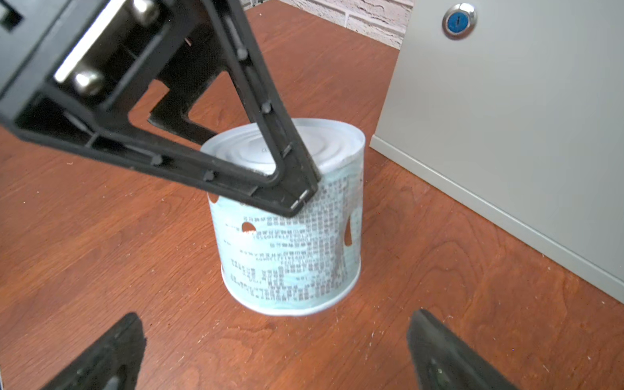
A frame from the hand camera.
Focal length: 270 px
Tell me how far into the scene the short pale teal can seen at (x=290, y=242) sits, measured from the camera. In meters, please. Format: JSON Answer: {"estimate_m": 0.102}
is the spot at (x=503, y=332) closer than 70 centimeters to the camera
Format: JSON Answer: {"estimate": true}
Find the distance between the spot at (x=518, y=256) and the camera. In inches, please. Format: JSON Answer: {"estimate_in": 12.7}
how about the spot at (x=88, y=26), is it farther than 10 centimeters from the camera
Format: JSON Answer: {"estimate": false}
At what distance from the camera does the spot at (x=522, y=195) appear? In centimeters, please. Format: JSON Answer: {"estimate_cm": 30.2}
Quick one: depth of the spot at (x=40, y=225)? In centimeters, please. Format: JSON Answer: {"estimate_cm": 29.3}
